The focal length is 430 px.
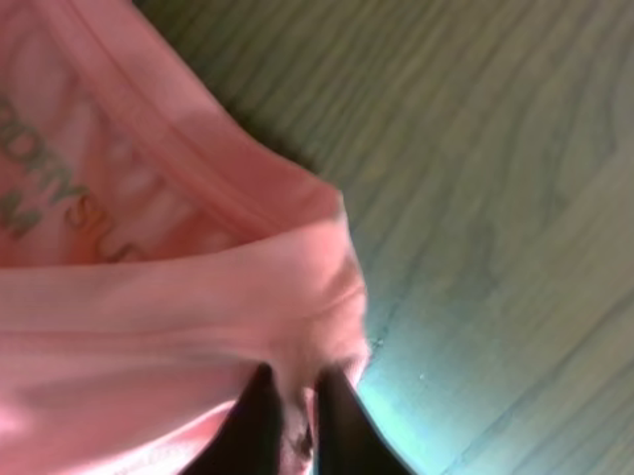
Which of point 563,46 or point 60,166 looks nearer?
point 60,166

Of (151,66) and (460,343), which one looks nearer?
(151,66)

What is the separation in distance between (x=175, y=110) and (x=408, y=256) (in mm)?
78

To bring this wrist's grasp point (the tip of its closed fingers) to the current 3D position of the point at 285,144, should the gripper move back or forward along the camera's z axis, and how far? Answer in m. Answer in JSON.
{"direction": "forward", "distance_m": 0.019}

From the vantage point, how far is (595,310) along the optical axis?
161mm

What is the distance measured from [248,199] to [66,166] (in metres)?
0.04

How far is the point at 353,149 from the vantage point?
12.0 centimetres

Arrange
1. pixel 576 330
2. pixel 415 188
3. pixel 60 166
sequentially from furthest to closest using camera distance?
1. pixel 576 330
2. pixel 415 188
3. pixel 60 166

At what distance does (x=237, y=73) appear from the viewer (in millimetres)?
107

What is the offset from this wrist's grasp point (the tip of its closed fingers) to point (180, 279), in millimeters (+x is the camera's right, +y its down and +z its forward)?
(-30, -24, 12)

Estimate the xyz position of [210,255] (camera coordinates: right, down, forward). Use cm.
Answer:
(-2.7, 0.4, 10.7)

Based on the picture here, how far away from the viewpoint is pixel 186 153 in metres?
0.10

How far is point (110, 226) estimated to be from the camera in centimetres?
10.2

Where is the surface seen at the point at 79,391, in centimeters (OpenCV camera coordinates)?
(-5.9, 3.8, 10.4)

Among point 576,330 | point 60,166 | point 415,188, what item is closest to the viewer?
point 60,166

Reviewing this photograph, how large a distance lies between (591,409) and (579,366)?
21 millimetres

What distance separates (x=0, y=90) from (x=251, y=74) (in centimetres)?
5.7

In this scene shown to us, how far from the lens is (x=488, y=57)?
129mm

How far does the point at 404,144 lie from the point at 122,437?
111mm

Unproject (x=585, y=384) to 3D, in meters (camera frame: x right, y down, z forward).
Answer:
(0.102, 0.056, 0.167)

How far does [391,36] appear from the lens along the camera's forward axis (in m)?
0.12

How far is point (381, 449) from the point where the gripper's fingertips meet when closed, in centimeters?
3.8

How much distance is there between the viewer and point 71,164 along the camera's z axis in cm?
9.7

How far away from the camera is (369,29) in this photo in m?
0.12

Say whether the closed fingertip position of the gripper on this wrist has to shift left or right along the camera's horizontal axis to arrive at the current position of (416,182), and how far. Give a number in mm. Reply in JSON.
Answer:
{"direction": "right", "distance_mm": 34}

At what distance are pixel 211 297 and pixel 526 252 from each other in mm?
105

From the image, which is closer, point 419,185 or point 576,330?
point 419,185
